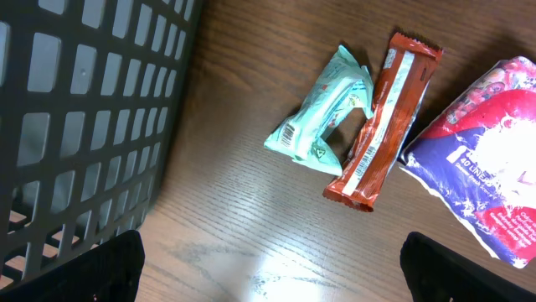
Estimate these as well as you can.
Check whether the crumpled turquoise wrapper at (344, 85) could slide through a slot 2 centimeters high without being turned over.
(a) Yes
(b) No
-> b
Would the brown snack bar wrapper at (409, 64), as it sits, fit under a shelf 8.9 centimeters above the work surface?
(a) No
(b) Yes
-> b
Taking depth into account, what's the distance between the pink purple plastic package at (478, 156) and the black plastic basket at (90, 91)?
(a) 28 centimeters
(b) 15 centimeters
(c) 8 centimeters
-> a
